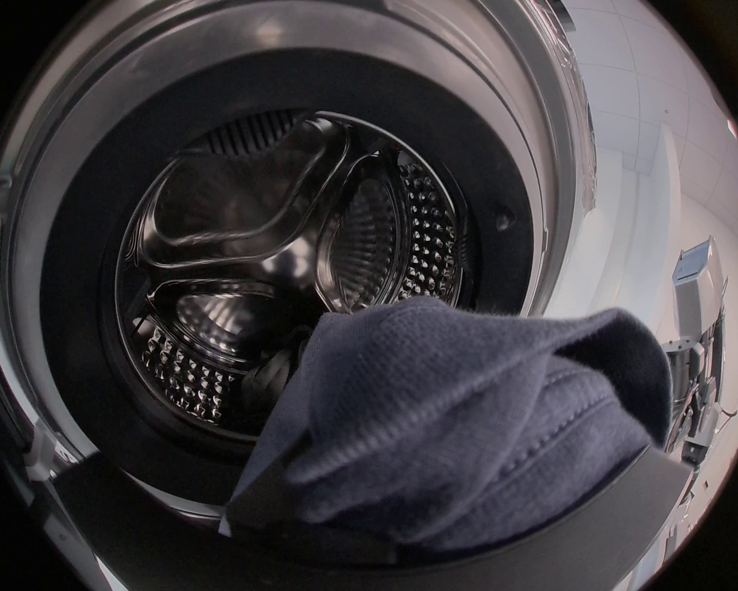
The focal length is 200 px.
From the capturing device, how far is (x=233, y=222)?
0.25m

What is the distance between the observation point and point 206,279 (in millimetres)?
259

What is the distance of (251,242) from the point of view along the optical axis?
270 millimetres

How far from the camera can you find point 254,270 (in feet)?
0.95

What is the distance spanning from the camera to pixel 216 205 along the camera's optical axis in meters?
0.23

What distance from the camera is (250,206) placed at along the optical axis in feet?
0.84

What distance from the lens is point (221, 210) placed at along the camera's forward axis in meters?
0.24

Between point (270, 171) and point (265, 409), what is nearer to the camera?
point (265, 409)

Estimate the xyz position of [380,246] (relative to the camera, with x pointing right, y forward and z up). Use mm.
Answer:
(24, 410, 101)

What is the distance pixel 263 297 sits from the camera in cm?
32.1

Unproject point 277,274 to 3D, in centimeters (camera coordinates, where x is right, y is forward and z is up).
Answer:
(-15.1, 31.2, 3.3)

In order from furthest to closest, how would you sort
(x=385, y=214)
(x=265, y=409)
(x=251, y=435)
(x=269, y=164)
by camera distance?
(x=385, y=214) → (x=269, y=164) → (x=265, y=409) → (x=251, y=435)

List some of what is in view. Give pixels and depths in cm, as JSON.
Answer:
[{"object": "steel drum", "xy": [293, 253], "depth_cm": 30.8}]

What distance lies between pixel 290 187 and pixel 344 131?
0.14m

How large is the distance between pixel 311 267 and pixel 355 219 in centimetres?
12.4

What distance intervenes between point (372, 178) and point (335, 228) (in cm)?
12.4

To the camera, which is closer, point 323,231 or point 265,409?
point 265,409

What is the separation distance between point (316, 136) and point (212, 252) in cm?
24.7
